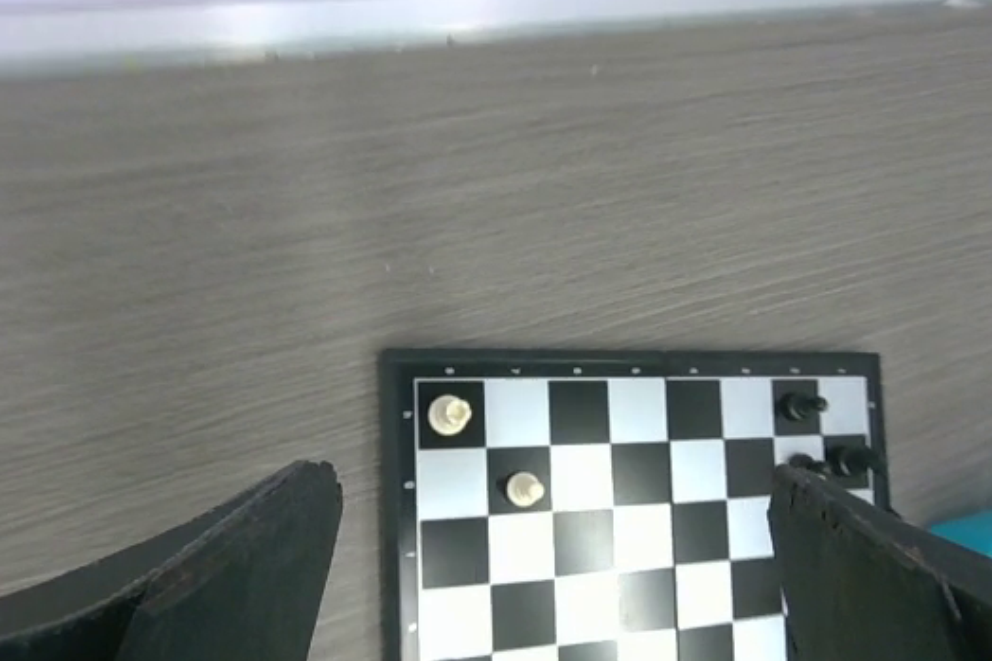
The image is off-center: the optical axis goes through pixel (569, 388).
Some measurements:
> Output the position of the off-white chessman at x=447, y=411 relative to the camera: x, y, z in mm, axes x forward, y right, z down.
(340, -56, 11)
